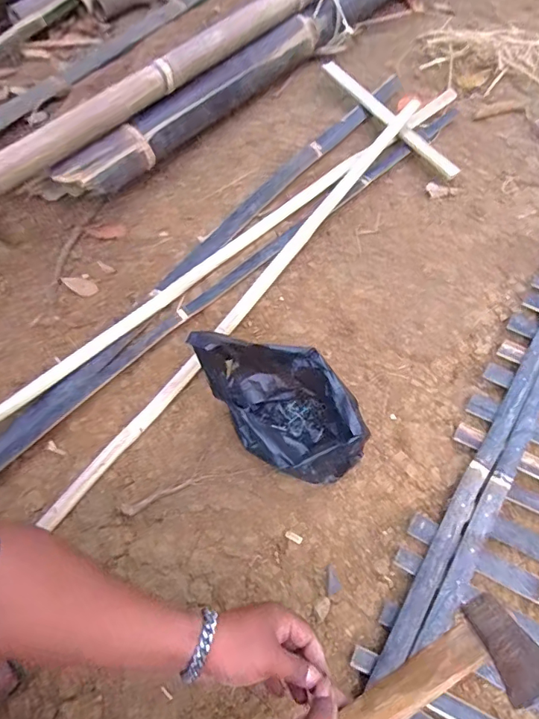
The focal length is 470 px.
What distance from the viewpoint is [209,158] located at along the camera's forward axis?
0.959 m

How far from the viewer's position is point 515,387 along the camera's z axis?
674mm

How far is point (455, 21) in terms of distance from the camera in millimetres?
1196

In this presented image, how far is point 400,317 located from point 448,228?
21.9 centimetres

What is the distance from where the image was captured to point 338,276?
809 millimetres

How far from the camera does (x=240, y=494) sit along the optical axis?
24.77 inches

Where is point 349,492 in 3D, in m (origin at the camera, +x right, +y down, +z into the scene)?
(0.111, 0.185, 0.628)

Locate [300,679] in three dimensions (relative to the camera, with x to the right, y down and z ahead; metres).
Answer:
(0.028, 0.292, 0.399)

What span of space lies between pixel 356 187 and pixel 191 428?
54.1cm

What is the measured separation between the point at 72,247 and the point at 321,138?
51.5cm

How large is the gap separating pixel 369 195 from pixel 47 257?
586 mm

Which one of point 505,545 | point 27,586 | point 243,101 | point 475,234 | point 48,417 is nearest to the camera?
point 27,586

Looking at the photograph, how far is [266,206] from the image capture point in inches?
34.53

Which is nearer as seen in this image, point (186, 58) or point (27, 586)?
point (27, 586)

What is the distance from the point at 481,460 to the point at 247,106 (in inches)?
31.90

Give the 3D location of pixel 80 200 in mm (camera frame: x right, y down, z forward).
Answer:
(-335, -279, 870)

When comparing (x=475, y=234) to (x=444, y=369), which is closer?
(x=444, y=369)

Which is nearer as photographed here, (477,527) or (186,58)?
(477,527)

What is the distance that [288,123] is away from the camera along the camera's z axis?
39.79 inches

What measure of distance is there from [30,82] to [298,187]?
0.797 meters

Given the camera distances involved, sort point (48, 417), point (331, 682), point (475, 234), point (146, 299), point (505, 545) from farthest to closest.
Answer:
point (475, 234) > point (146, 299) > point (48, 417) > point (505, 545) > point (331, 682)

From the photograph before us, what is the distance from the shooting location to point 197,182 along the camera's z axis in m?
0.937

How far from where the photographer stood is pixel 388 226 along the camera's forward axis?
0.869 meters
